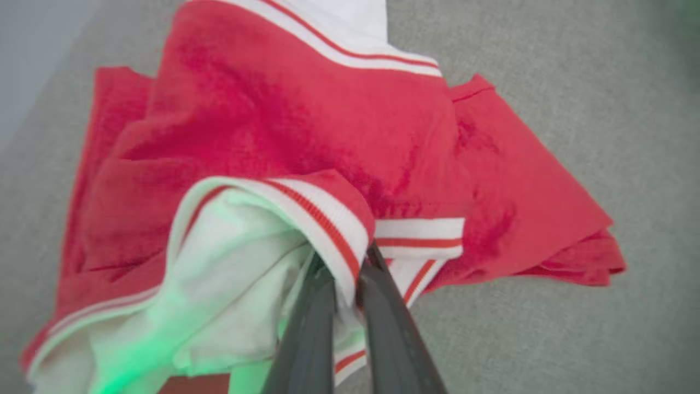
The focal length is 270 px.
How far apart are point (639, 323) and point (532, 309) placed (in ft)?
0.306

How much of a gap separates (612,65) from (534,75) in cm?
7.2

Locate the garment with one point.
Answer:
(305,136)

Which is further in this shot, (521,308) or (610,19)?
(610,19)

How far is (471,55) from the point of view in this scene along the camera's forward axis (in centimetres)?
16.4

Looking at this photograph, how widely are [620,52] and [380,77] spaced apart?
199mm

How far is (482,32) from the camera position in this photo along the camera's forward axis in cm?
16.8

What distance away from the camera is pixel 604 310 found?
15.7 cm

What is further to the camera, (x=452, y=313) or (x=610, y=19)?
(x=610, y=19)

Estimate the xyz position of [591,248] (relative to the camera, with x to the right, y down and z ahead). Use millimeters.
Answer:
(134, 33, 143)

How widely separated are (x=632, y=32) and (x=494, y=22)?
0.126 metres

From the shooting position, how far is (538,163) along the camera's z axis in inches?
5.61

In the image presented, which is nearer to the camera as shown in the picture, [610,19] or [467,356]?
[467,356]

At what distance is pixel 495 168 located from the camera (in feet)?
0.463

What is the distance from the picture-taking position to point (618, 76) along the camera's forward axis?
7.08 inches

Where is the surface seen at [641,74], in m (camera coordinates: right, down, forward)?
(0.217, -0.085, 0.186)

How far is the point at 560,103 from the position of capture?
0.165 metres

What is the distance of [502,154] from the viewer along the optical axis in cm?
14.4
